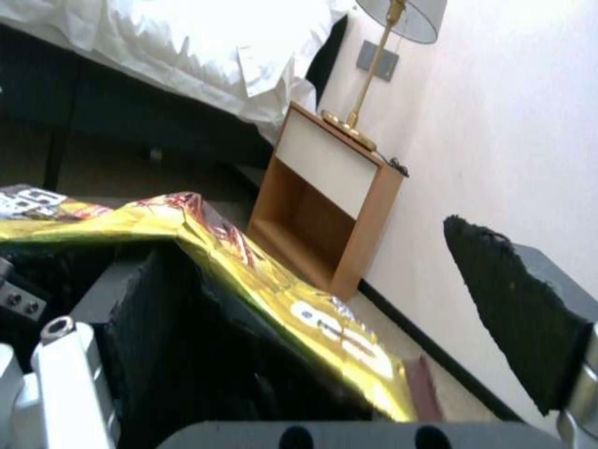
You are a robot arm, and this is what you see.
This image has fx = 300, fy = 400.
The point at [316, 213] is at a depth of 54.2 inches.
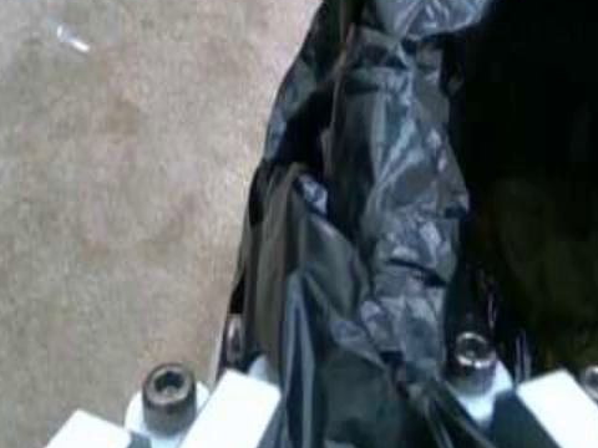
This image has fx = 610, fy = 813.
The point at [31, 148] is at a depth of 19.5 inches.
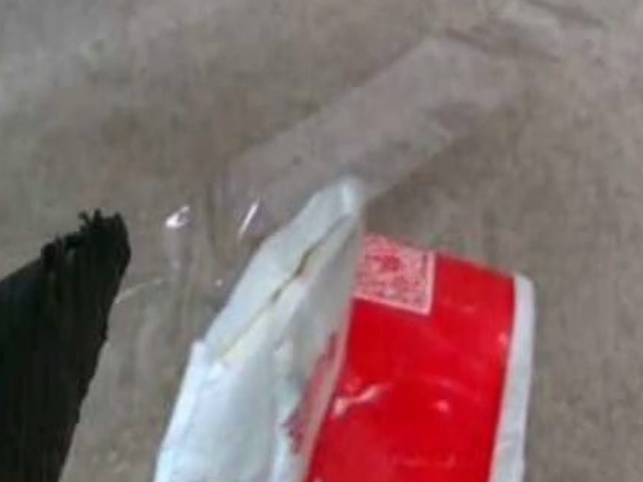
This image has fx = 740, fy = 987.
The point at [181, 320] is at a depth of 9.8 inches.
